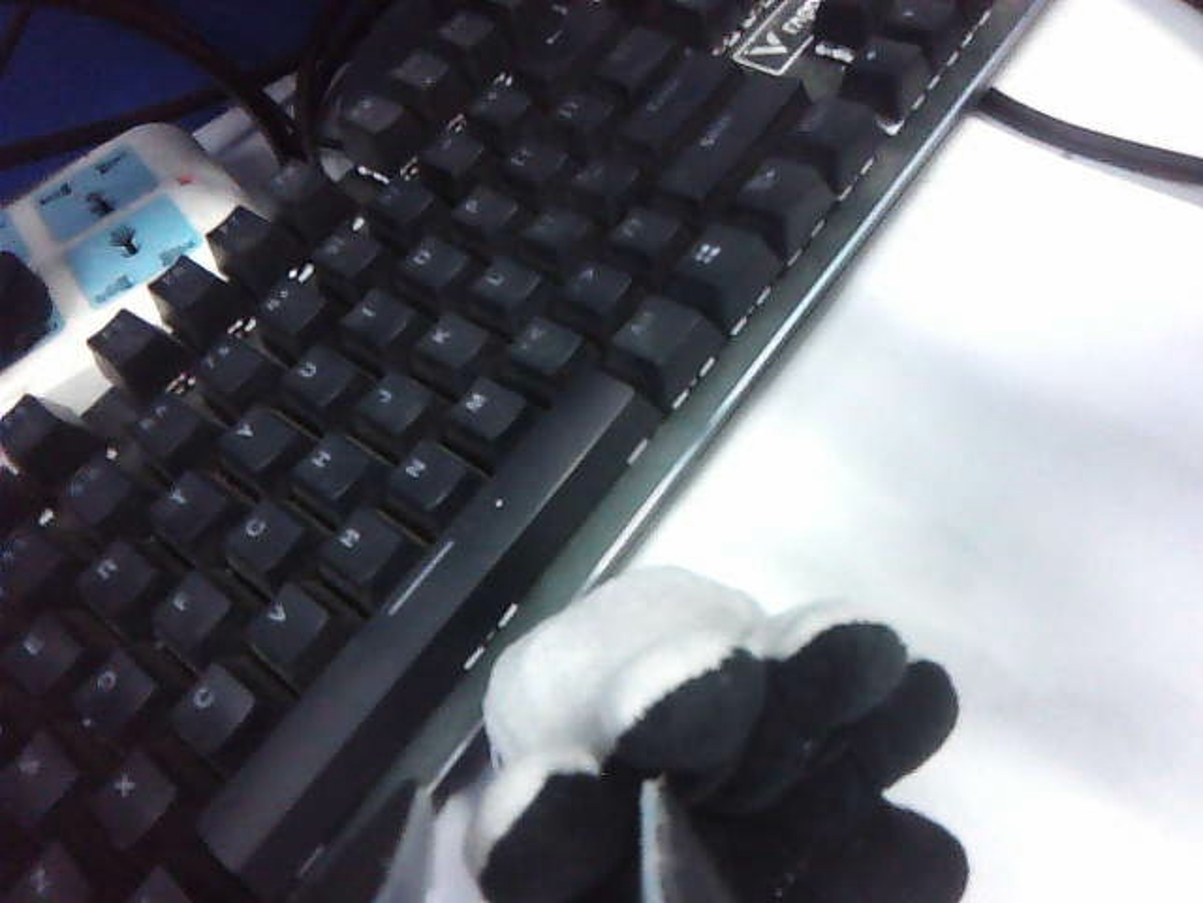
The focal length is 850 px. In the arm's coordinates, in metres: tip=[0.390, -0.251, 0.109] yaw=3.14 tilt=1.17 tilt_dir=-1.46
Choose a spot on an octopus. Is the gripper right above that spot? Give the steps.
Octopus: pixel (715, 755)
Spot straight below the gripper: (575, 833)
Error right in the picture: about 0.017 m
Error up in the picture: about 0.011 m
Picture right, in the arm's axes = (cos(yaw), sin(yaw)) = (cos(3.14), sin(3.14)) = (-1.000, 0.002)
Picture up, in the arm's axes = (-sin(yaw), cos(yaw)) = (-0.002, -1.000)
Move = error right * picture right + error up * picture up = 0.017 * (-1.000, 0.002) + 0.011 * (-0.002, -1.000) = (-0.017, -0.011) m
Target = tip + move = (0.390, -0.251) + (-0.017, -0.011) = (0.373, -0.262) m
Length of the move = sqrt((-0.017)^2 + (-0.011)^2) = 0.02025 m
Lined up (within 0.02 m)? 0.02025 >= 0.02, so no
